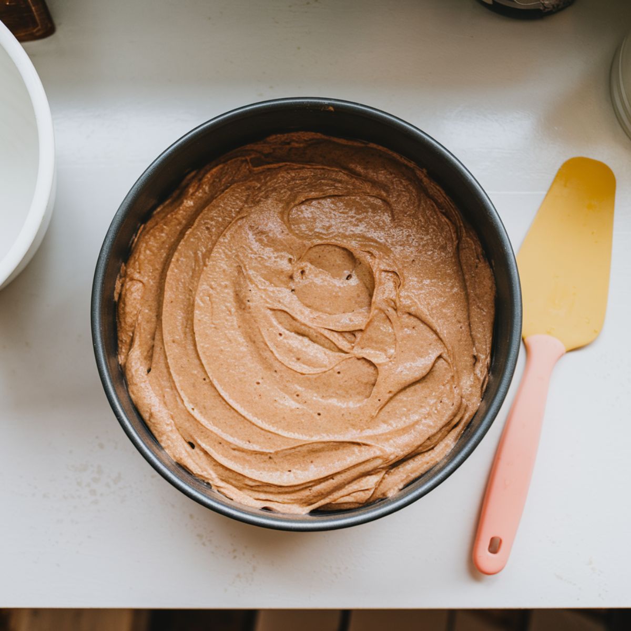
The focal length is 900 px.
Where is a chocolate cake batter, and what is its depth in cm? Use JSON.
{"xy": [305, 322], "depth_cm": 51.6}
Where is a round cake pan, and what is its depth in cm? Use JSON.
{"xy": [337, 126], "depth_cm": 50.9}
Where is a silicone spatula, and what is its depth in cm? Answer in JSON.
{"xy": [549, 331], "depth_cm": 52.9}
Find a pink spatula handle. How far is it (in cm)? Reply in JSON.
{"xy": [515, 458], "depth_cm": 52.0}
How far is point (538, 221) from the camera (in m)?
0.535
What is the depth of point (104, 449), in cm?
53.2
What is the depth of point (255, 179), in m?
0.526
